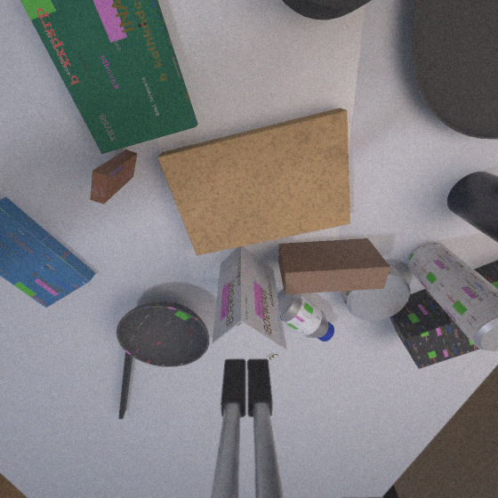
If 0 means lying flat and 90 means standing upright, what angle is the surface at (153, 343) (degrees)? 46 degrees
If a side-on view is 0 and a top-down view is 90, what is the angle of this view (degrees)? 58 degrees
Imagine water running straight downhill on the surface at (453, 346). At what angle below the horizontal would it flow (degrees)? 0 degrees
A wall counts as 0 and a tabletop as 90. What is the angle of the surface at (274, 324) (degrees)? 0 degrees
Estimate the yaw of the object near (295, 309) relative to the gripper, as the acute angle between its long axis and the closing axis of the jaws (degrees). 42 degrees
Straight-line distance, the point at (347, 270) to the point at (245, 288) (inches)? 5 inches
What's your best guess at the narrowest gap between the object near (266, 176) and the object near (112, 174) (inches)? 1 inch
